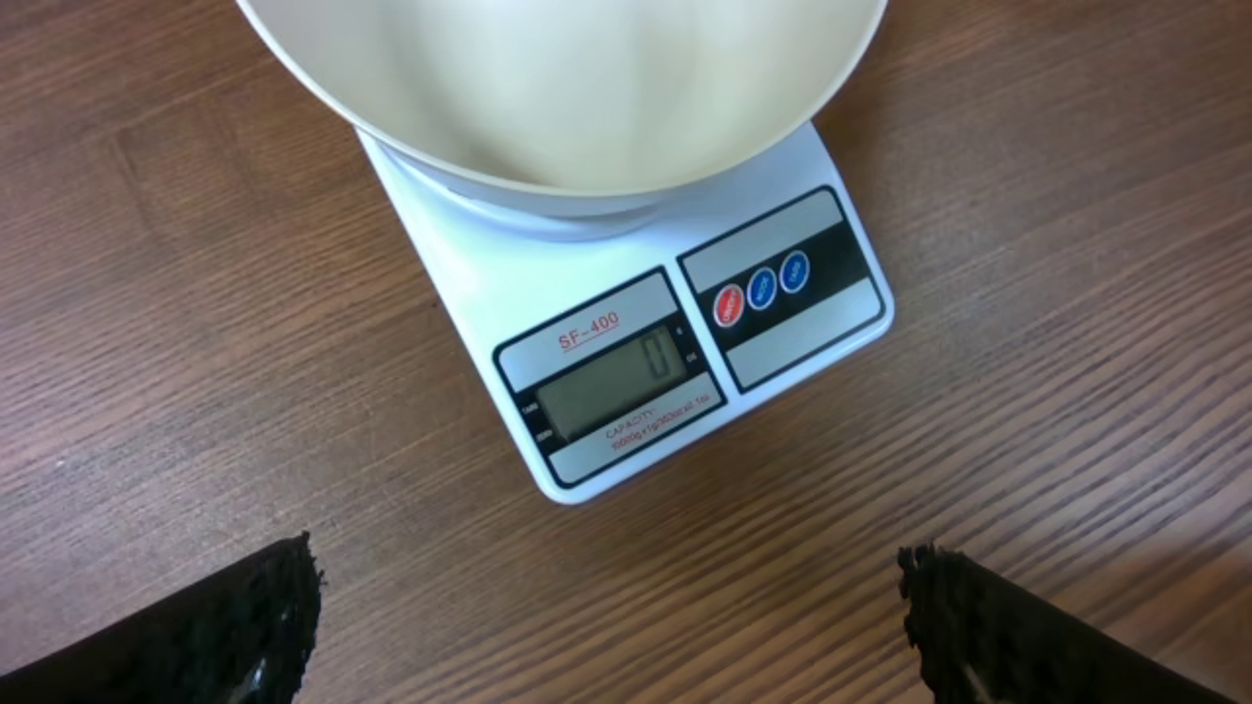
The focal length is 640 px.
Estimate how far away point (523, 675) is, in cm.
22.8
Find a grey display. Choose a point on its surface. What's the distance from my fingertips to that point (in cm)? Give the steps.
Where the fingertips would meet: pixel (621, 578), depth: about 9.5 cm
Grey display: pixel (615, 382), depth: about 22.2 cm
Forward = object depth - fingertip depth = 22.2 - 9.5 = 12.7 cm
Right of the fingertips: about -0.3 cm
Down from the fingertips: about -2.4 cm
Distance = sqrt(forward^2 + right^2 + down^2) = sqrt(12.7^2 + (-0.3)^2 + (-2.4)^2) = 12.9 cm
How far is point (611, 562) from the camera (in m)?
0.236
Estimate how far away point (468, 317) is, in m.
0.213
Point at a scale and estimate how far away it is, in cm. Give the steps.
Pixel: (646, 329)
Opposite edges: (457, 325), (819, 140)
Apparent span = sqrt((819 - 457)^2 + (325 - 140)^2) = 407 px
True span: about 14.9 cm
Distance from the camera = focal length * true span / apparent span = 640 * 14.9 / 407 = 23.4 cm
